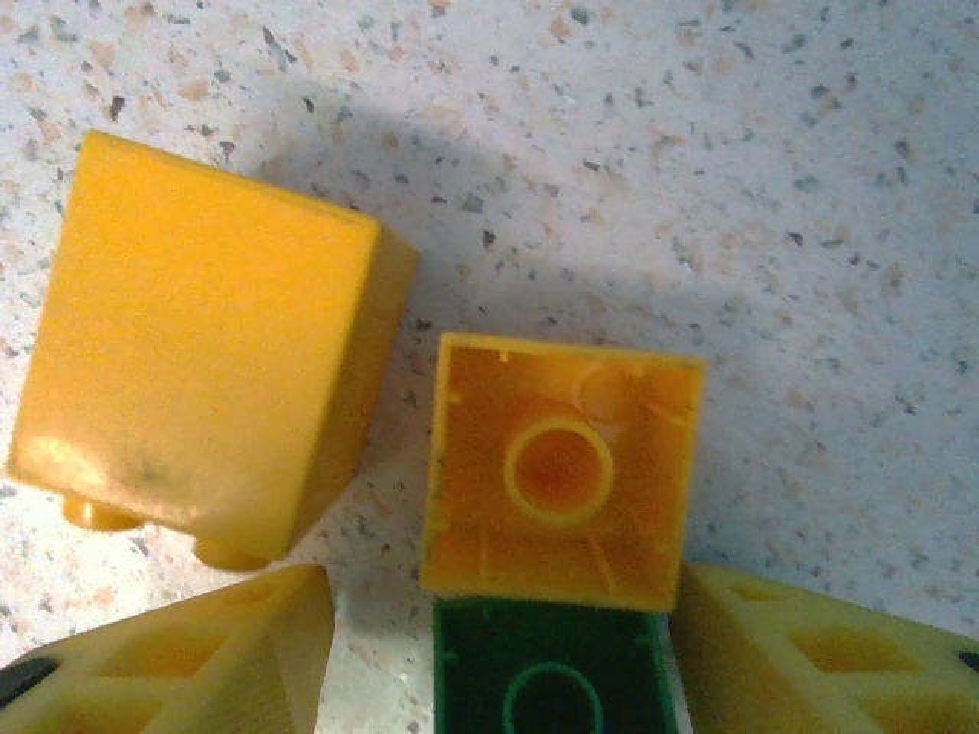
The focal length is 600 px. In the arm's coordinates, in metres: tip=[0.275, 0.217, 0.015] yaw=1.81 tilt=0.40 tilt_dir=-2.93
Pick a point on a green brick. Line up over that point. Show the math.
Green brick: pixel (597, 649)
Spot straight below the gripper: (500, 595)
Error right in the image ≈ 0.013 m
Error up in the image ≈ -0.004 m
Image right, in the arm's axes = (cos(yaw), sin(yaw)) = (cos(1.81), sin(1.81)) = (-0.237, 0.972)
Image up, in the arm's axes = (-sin(yaw), cos(yaw)) = (-0.972, -0.237)
Move = error right × image right + error up × image up = 0.013 × (-0.237, 0.972) + (-0.004) × (-0.972, -0.237) = (0.001, 0.014) m
Goal = tip + move = (0.275, 0.217) + (0.001, 0.014) = (0.276, 0.231) m
Distance to move = √(0.001² + 0.014²) = 0.014 m
Lined up before the move (within 0.02 m)? 0.014 < 0.02, so yes
